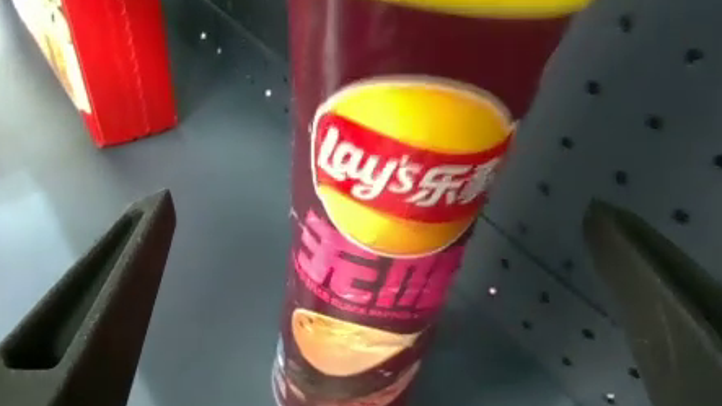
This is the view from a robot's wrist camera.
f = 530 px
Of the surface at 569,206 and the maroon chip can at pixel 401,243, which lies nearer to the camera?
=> Of the surface at 569,206 and the maroon chip can at pixel 401,243, the camera is closer to the maroon chip can at pixel 401,243.
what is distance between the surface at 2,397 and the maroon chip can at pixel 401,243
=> The maroon chip can at pixel 401,243 lies at a distance from the surface at 2,397 of about 90 mm.
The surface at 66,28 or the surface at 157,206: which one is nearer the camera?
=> Measured from the camera, the closer of the surface at 66,28 and the surface at 157,206 is the surface at 157,206.
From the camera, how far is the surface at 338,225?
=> From the lens, the surface at 338,225 is about 137 mm away.
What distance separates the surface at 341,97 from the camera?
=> The camera is separated from the surface at 341,97 by 113 mm.
